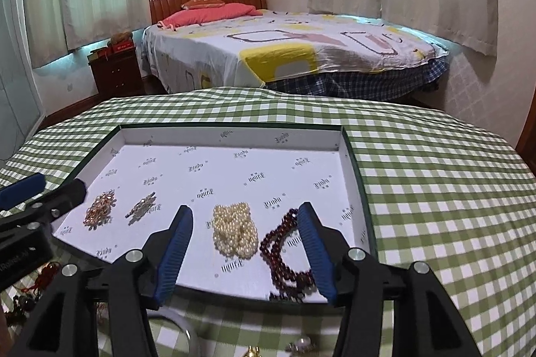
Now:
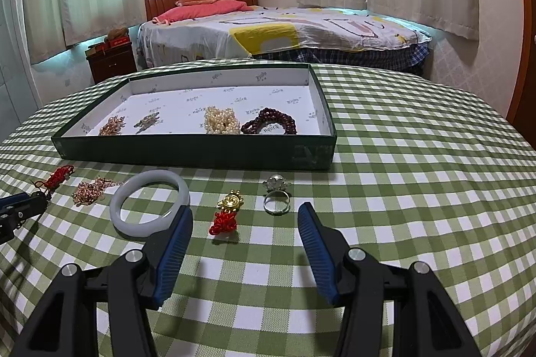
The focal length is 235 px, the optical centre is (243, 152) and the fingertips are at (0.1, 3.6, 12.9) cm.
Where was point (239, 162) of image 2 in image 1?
[259, 305]
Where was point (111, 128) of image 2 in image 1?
[99, 212]
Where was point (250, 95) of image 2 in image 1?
[268, 169]
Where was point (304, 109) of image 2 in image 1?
[336, 200]
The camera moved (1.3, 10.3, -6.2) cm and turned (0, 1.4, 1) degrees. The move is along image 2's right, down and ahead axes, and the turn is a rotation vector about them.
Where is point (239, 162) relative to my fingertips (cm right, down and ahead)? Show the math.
Same point in image 1: (259, 305)
Lens distortion: too large to triangulate
Depth by eye ≈ 20.3 cm
Right of the camera = (x - centre x) · depth / focal length = (239 - 243) · 20.3 / 235 = -0.3 cm
Down from the camera = (y - centre y) · depth / focal length = (162 - 152) · 20.3 / 235 = 0.9 cm
Offset = (right, down, depth) - fingertips = (-0.3, 0.9, 20.3) - (0.1, 3.6, 12.9) = (-0.4, -2.7, 7.4) cm
Between the fingers? no
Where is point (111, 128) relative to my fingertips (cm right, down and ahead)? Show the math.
Same point in image 1: (99, 212)
Lens distortion: too large to triangulate
Depth by eye ≈ 28.4 cm
Right of the camera ≈ -18.1 cm
Down from the camera ≈ -3.3 cm
Offset = (right, down, depth) - fingertips = (-18.1, -3.3, 28.4) - (0.1, 3.6, 12.9) = (-18.2, -6.9, 15.5) cm
Between the fingers? no
